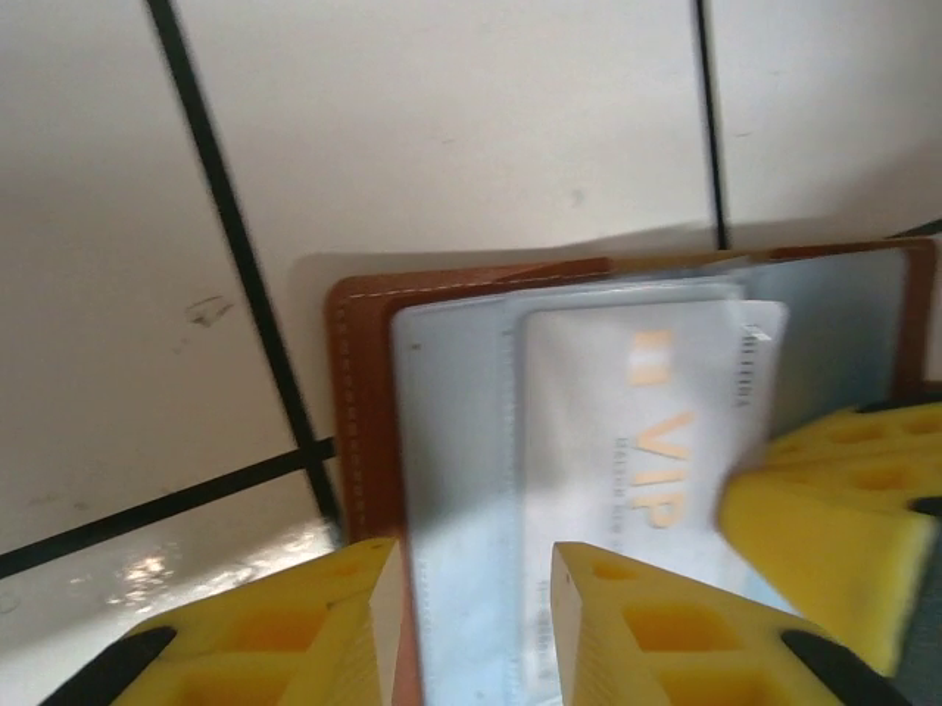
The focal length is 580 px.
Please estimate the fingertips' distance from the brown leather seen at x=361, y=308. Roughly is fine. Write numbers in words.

forty-seven millimetres

